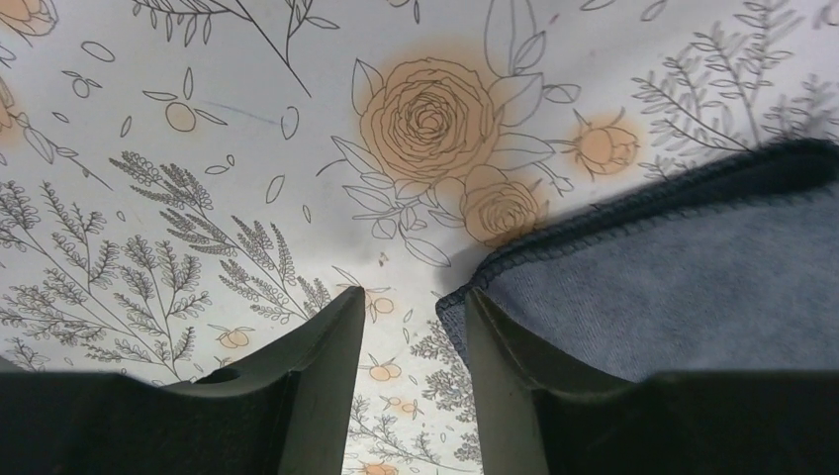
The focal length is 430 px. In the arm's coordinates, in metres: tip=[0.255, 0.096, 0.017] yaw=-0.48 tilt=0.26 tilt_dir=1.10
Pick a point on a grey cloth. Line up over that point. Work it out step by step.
Grey cloth: pixel (683, 281)
Where the gripper would land: (415, 267)
Offset right in the image: about 0.101 m
Offset up in the image: about -0.001 m
Image right, in the arm's axes = (cos(yaw), sin(yaw)) = (cos(-0.48), sin(-0.48)) = (0.887, -0.462)
Image up, in the arm's axes = (-sin(yaw), cos(yaw)) = (0.462, 0.887)
Move = offset right * image right + offset up * image up = 0.101 * (0.887, -0.462) + (-0.001) * (0.462, 0.887) = (0.089, -0.048) m
New position = tip + move = (0.255, 0.096) + (0.089, -0.048) = (0.344, 0.048) m
Length of the move = sqrt(0.089^2 + (-0.048)^2) = 0.101 m
Lined up before moving (within 0.02 m)? 0.101 >= 0.02, so no
